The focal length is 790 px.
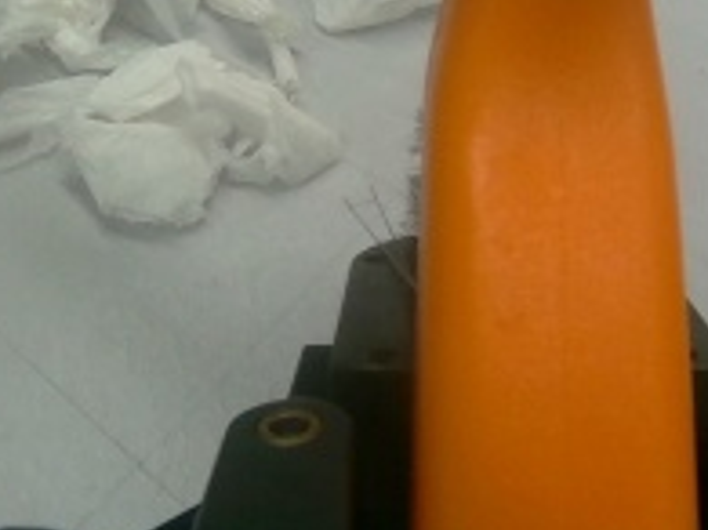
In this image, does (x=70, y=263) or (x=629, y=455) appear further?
(x=70, y=263)

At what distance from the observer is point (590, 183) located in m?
0.076

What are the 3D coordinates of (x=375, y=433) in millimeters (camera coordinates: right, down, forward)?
(2, 17, 81)

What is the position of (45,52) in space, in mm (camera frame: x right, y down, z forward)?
(-88, -61, 235)

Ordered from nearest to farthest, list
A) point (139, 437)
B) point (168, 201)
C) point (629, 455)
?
1. point (629, 455)
2. point (139, 437)
3. point (168, 201)

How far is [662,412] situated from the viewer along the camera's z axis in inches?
2.70

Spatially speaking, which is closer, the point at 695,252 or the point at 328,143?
the point at 695,252

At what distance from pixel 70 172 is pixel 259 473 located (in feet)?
0.586

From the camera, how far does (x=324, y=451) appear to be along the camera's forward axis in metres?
0.071

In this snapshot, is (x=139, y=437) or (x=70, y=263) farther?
(x=70, y=263)

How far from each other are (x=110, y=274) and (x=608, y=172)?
6.24 inches

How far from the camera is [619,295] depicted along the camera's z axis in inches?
2.85

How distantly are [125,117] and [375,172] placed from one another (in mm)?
69

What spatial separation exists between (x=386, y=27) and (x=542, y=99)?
173 millimetres

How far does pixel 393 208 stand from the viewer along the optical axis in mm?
210

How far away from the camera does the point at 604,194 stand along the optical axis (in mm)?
76

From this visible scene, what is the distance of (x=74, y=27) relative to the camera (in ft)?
0.777

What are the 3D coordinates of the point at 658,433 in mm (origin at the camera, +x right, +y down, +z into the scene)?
(27, 15, 68)

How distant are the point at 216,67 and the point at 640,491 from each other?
181 mm

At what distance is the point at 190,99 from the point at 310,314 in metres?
0.069

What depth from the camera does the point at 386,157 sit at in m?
0.218

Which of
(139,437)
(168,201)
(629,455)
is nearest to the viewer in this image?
(629,455)

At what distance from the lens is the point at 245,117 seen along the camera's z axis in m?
0.214
